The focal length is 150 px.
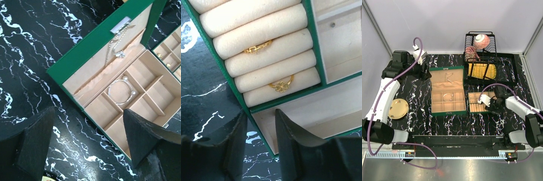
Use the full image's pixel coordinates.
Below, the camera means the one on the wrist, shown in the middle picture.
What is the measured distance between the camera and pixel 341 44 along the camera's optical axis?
12.3cm

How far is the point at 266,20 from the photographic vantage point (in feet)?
0.309

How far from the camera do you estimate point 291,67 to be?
0.112m

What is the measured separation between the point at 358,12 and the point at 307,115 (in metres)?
0.100

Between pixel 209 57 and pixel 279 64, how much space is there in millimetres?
57

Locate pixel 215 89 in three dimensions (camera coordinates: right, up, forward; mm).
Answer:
(-51, 1, 133)

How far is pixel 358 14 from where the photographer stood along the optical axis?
0.372 feet

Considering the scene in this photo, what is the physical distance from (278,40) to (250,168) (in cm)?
17.6

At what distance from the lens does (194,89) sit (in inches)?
5.14

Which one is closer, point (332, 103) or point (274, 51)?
point (274, 51)

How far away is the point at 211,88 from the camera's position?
0.433ft

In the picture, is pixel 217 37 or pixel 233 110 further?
pixel 233 110

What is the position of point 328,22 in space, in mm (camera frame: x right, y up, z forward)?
(43, 51, 113)

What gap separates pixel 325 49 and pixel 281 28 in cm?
4.6

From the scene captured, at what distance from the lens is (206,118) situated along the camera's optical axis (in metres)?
0.148

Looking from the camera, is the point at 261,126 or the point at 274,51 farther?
the point at 261,126

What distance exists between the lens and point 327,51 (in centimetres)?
12.4
